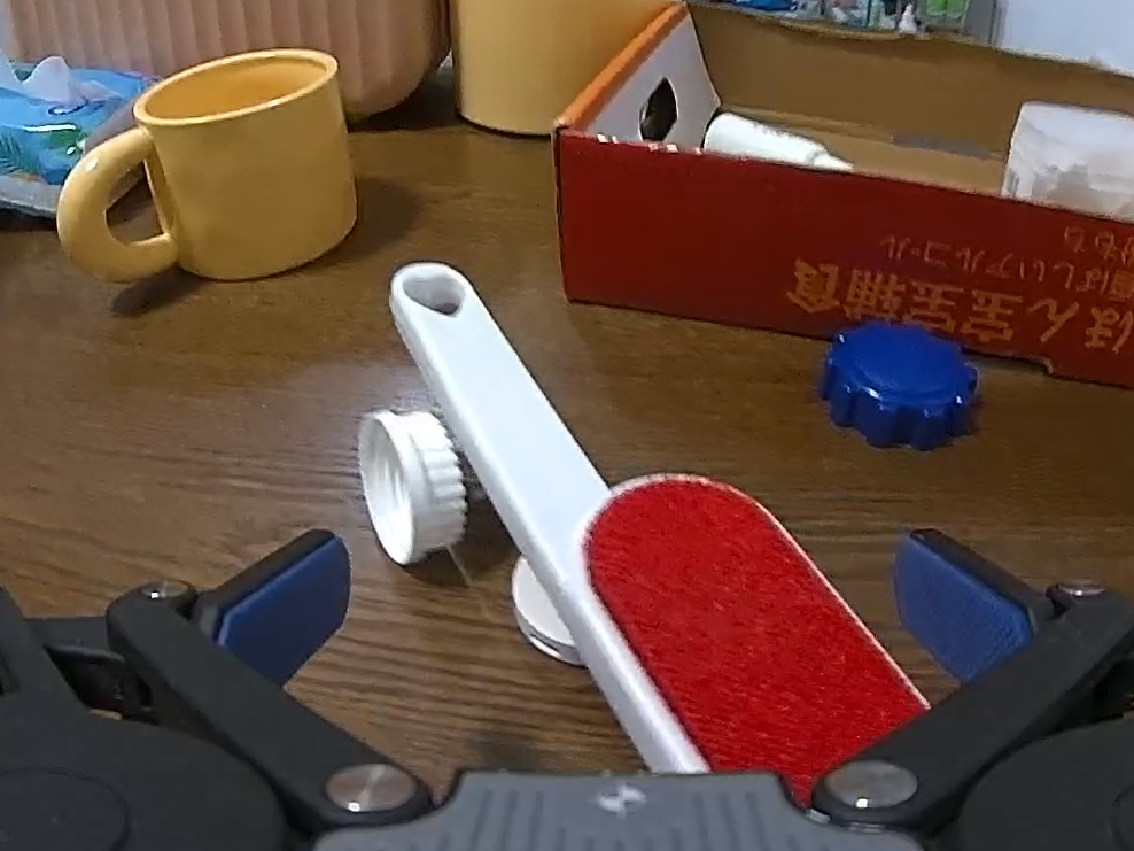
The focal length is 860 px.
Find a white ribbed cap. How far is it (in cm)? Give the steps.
Location: (412, 488)
Endpoints: (394, 411), (433, 554)
Span in pixels = √((433 − 394)² + (554 − 411)²) = 148 px
True span ≈ 3.9 cm
Depth = focal length × true span ÷ span in pixels = 860 × 3.9 ÷ 148 = 22.7 cm
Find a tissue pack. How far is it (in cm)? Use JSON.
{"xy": [14, 124], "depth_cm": 36.8}
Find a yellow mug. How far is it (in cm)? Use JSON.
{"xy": [232, 182], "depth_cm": 33.1}
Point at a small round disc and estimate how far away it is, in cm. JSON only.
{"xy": [542, 624], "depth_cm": 20.4}
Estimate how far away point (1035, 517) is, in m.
0.245
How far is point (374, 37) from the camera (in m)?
0.465
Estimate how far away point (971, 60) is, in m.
0.457
